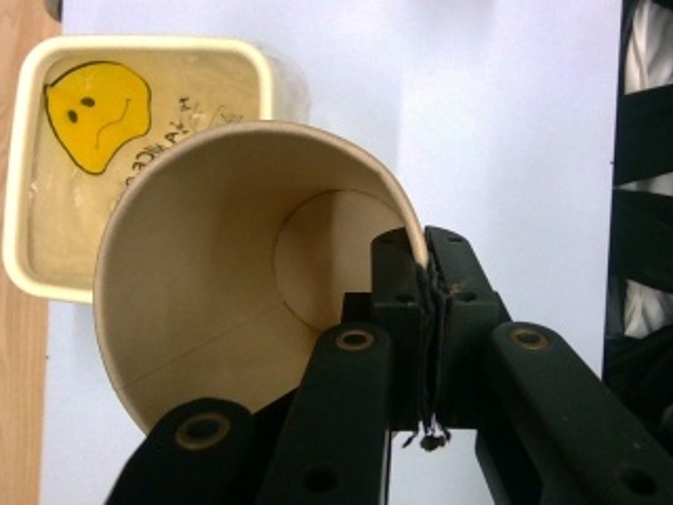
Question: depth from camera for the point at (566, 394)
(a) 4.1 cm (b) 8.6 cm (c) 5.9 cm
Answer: c

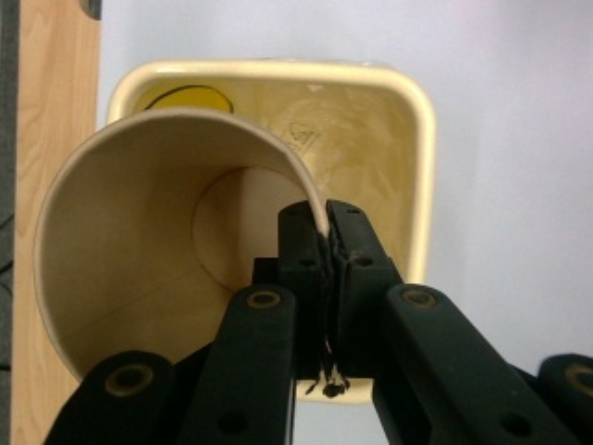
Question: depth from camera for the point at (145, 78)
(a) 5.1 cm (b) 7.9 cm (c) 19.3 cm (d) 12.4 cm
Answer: c

